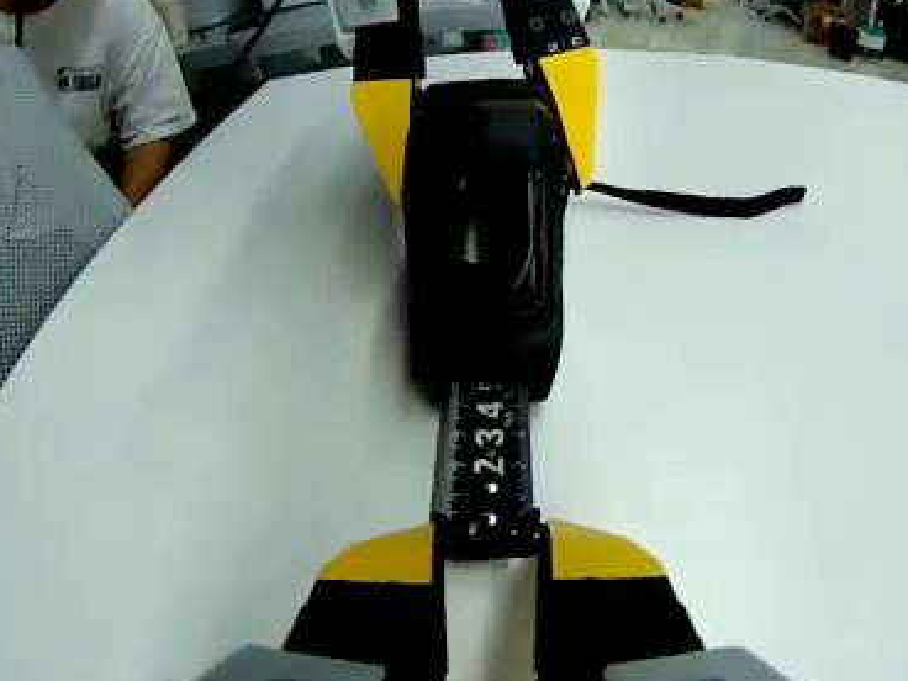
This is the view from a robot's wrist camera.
What's the black tape measure's width?

Around 2.5 centimetres, I'd say.

Estimate depth: the black tape measure.

12.1 centimetres from the camera.

